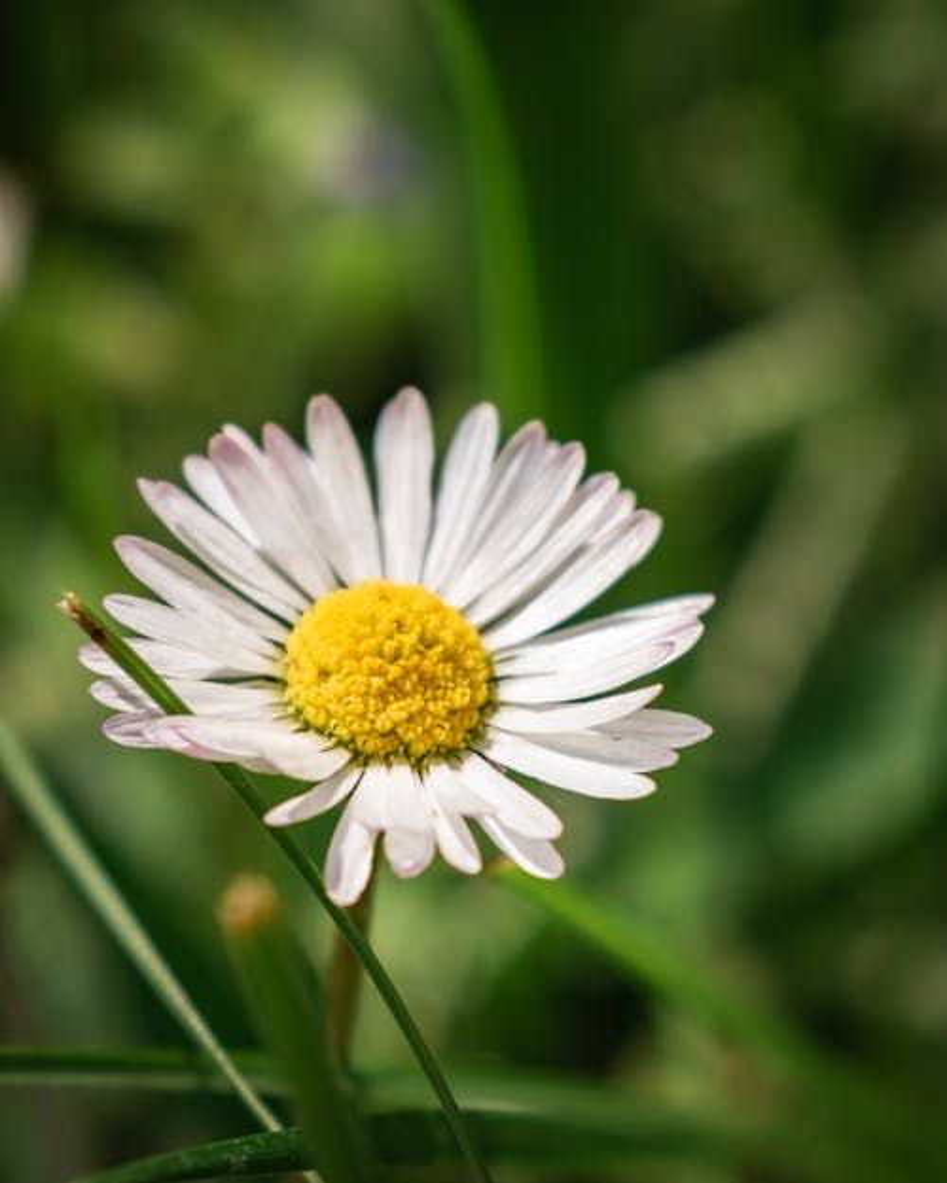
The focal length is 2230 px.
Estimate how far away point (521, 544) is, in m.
0.092
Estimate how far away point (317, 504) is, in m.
0.092
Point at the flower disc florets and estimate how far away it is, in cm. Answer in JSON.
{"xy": [389, 672], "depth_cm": 8.6}
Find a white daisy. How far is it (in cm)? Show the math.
Location: (400, 635)
Edge pixels: (127, 566), (707, 731)
Size in pixels = √((707 − 127)² + (731 − 566)²) = 603 px
Real size ≈ 2.4 cm
Distance = focal length × real size ÷ size in pixels = 2230 × 2.4 ÷ 603 = 8.9 cm
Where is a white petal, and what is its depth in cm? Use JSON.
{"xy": [250, 744], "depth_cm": 7.8}
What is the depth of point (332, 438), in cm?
9.1
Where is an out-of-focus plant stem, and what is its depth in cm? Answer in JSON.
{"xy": [347, 981], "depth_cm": 8.5}
